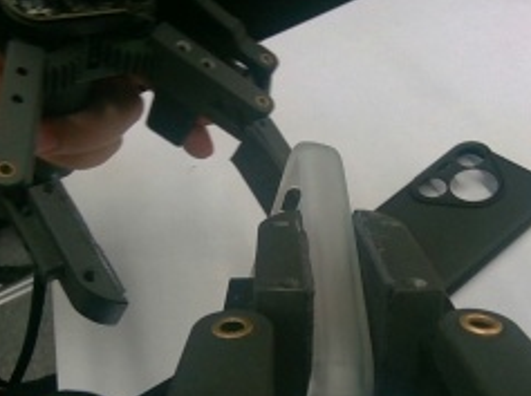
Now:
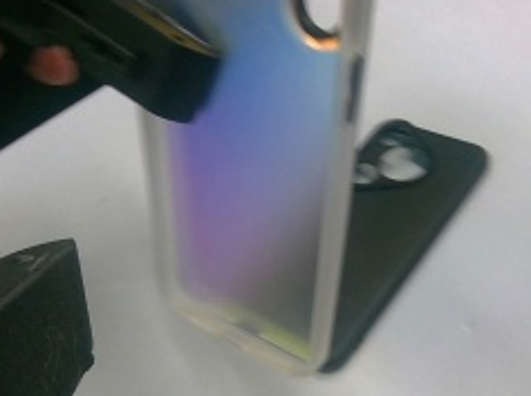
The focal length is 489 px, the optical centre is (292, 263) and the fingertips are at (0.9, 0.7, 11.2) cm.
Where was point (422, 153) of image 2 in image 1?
[492, 177]
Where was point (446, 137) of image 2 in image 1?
[520, 167]
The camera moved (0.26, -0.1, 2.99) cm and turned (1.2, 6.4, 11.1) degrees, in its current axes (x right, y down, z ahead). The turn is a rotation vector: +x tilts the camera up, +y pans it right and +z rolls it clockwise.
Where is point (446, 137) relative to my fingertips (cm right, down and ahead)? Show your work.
Match in image 1: (520, 167)
Lens distortion: small
Corrected for the turn = (520, 167) rotated by (-1.2, -6.4, -11.1) degrees = (436, 146)
Parallax in x = 436 − 446 = -10 px
Pixels from centre = 436 − 292 = 144 px
Depth = (focal length × move right − pixels from centre × move ahead) / parallax = (489 × 0.26 − 144 × 2.99) / (-10) = (127.14 − 430.56) / (-10) = -303.42 / (-10) = 30.3 cm
Right of the camera = (x − centre x) × depth / focal length = (446 − 292) × 30.3 / 489 = 9.5 cm
Down from the camera = (y − centre y) × depth / focal length = (137 − 263) × 30.3 / 489 = -7.8 cm
Offset = (right, down, depth) − fingertips = (9.5, -7.8, 30.3) − (0.9, 0.7, 11.2) = (8.6, -8.5, 19.1) cm
Between the fingers? no
